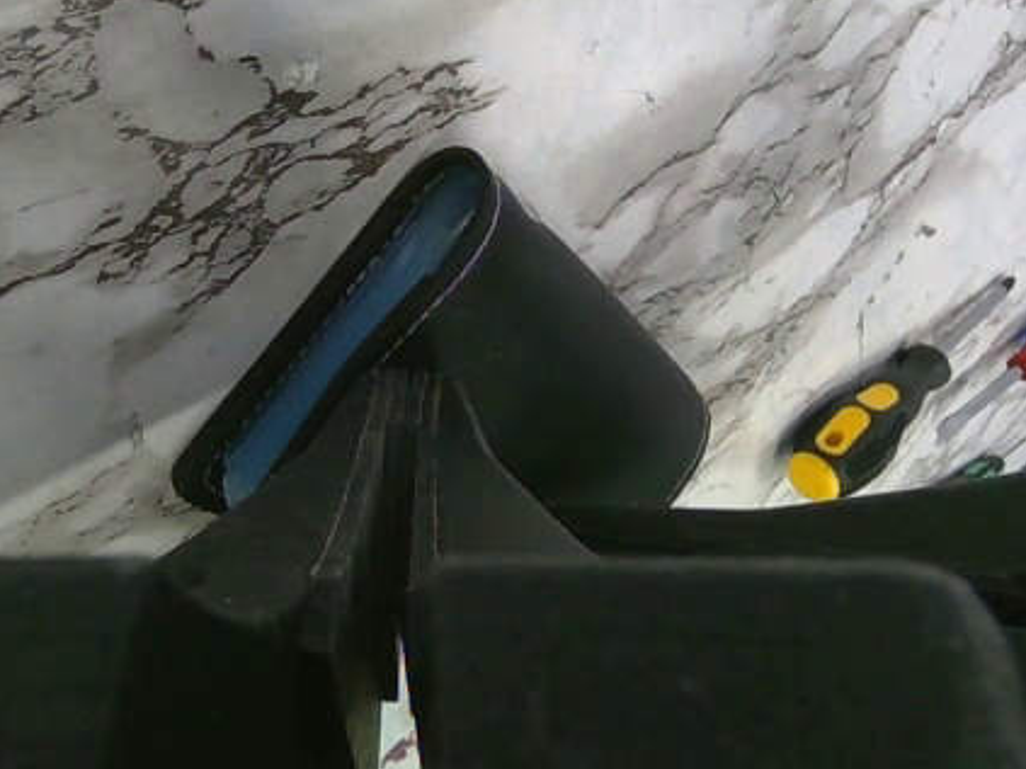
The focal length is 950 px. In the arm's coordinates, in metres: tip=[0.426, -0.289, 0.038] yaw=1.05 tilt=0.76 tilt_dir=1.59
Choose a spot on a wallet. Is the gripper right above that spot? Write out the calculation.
Wallet: pixel (452, 287)
Going straight down, the gripper lands at: (338, 341)
Offset right in the picture ≈ 0.009 m
Offset up in the picture ≈ 0.016 m
Picture right, in the arm's axes = (cos(yaw), sin(yaw)) = (cos(1.05), sin(1.05)) = (0.498, 0.867)
Picture up, in the arm's axes = (-sin(yaw), cos(yaw)) = (-0.867, 0.498)
Move = offset right × picture right + offset up × picture up = 0.009 × (0.498, 0.867) + 0.016 × (-0.867, 0.498) = (-0.009, 0.016) m
Goal = tip + move = (0.426, -0.289) + (-0.009, 0.016) = (0.417, -0.273) m
Length of the move = √((-0.009)² + 0.016²) = 0.018 m
Lined up (within 0.02 m)? 0.018 < 0.02, so yes
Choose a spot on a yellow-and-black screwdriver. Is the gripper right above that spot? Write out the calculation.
Yellow-and-black screwdriver: pixel (845, 440)
Going straight down, the gripper lands at: (338, 341)
Offset right in the picture ≈ 0.175 m
Offset up in the picture ≈ -0.102 m
Picture right, in the arm's axes = (cos(yaw), sin(yaw)) = (cos(1.05), sin(1.05)) = (0.498, 0.867)
Picture up, in the arm's axes = (-sin(yaw), cos(yaw)) = (-0.867, 0.498)
Move = offset right × picture right + offset up × picture up = 0.175 × (0.498, 0.867) + (-0.102) × (-0.867, 0.498) = (0.176, 0.101) m
Goal = tip + move = (0.426, -0.289) + (0.176, 0.101) = (0.602, -0.188) m
Length of the move = √(0.176² + 0.101²) = 0.203 m
Lined up (within 0.02 m)? 0.203 ≥ 0.02, so no
